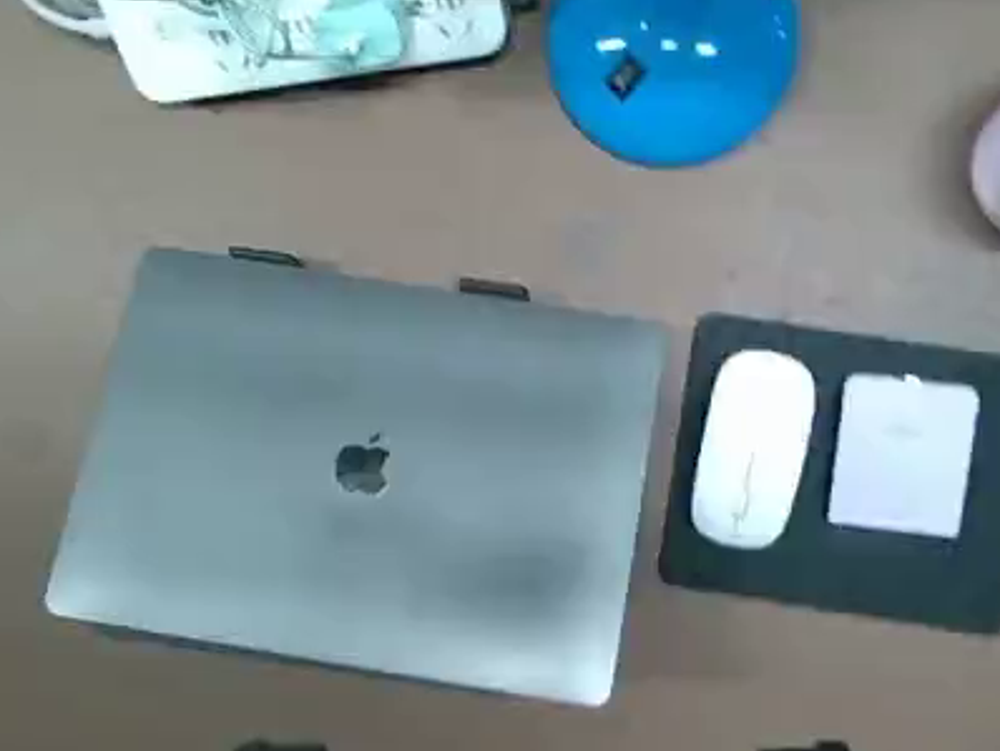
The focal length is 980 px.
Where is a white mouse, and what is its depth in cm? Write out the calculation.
Location: (752, 445)
Endpoints: (730, 546), (775, 353)
Size in the image = √((775 - 730)² + (546 - 353)²) = 198 px
Actual size ≈ 11.4 cm
Distance = focal length · actual size / size in the image = 980 · 11.4 / 198 = 56.4 cm
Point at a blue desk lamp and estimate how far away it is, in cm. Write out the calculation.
Location: (672, 33)
Endpoints: (554, 8), (795, 8)
Size in the image = 795 - 554 = 241 px
Actual size ≈ 13.2 cm
Distance = focal length · actual size / size in the image = 980 · 13.2 / 241 = 53.7 cm
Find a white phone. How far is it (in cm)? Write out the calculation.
Location: (908, 458)
Endpoints: (894, 530), (914, 376)
Size in the image = √((914 - 894)² + (530 - 376)²) = 155 px
Actual size ≈ 9.0 cm
Distance = focal length · actual size / size in the image = 980 · 9.0 / 155 = 56.9 cm
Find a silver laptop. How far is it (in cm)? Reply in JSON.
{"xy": [368, 473], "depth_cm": 52.7}
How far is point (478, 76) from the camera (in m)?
0.56
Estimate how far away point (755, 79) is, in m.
0.54
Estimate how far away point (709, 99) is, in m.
0.54
